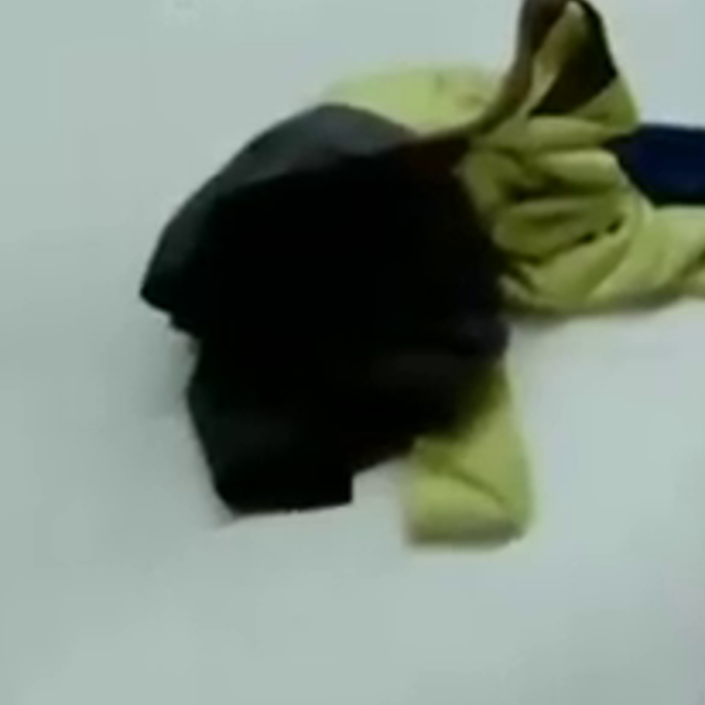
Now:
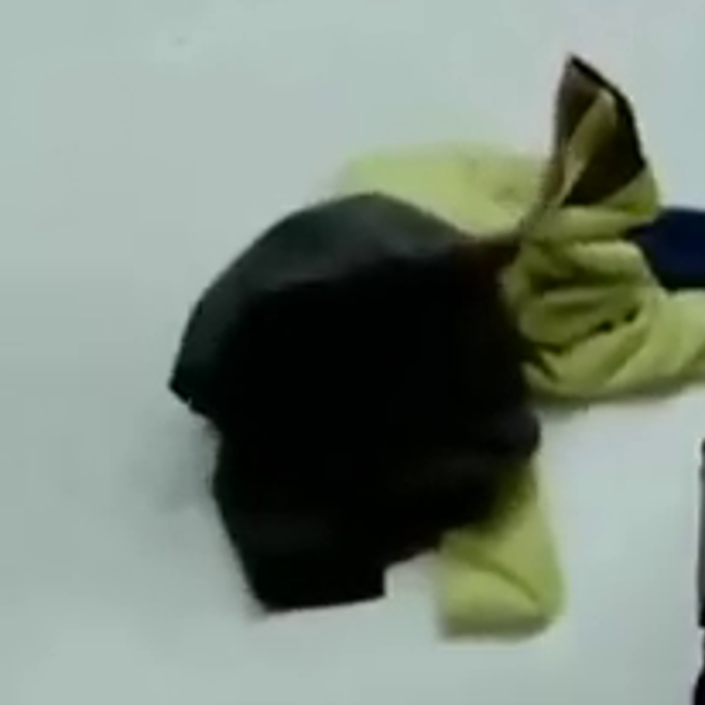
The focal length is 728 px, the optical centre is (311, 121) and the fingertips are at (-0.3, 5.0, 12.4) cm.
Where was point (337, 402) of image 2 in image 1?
[301, 304]
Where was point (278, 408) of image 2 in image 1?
[248, 312]
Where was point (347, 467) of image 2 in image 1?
[313, 369]
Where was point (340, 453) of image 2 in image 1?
[306, 356]
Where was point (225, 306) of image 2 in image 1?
[193, 217]
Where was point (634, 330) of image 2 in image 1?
[617, 242]
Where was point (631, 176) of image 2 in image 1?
[602, 85]
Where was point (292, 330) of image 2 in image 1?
[254, 231]
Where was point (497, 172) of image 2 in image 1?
[464, 84]
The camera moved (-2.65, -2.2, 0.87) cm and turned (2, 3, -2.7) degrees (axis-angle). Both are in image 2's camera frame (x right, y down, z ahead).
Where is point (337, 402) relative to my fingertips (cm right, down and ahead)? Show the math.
Same point in image 1: (301, 304)
Lens distortion: large, but it has little effect on this depth
Without the rotation = (301, 304) rotated by (-2, -3, 2.7) degrees = (253, 330)
Shift in x = 253 - 337 = -84 px
Pixels from centre = 253 - 311 = -58 px
Depth = (focal length · move right - pixels from centre · move ahead) / shift = (728 · (-2.65) - (-58) · 0.87) / (-84) = (-1929.2 - (-50.46)) / (-84) = -1878.74 / (-84) = 22.4 cm
Right of the camera ≈ 0.8 cm
Down from the camera ≈ 9.1 cm
Offset = (right, down, depth) - fingertips = (0.8, 9.1, 22.4) - (-0.3, 5.0, 12.4) = (1.1, 4.1, 10.0) cm
Between the fingers? no
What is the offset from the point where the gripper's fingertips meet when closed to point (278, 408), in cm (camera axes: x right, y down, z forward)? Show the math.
Same point in image 1: (248, 312)
Lens distortion: large, but it has little effect on this depth
Without the rotation = (248, 312) rotated by (-2, -3, 2.7) degrees = (199, 337)
Shift in x = 199 - 278 = -79 px
Pixels from centre = 199 - 311 = -112 px
Depth = (focal length · move right - pixels from centre · move ahead) / shift = (728 · (-2.65) - (-112) · 0.87) / (-79) = (-1929.2 - (-97.44)) / (-79) = -1831.76 / (-79) = 23.2 cm
Right of the camera ≈ -1.1 cm
Down from the camera ≈ 9.7 cm
Offset = (right, down, depth) - fingertips = (-1.1, 9.7, 23.2) - (-0.3, 5.0, 12.4) = (-0.8, 4.7, 10.8) cm
Between the fingers? no
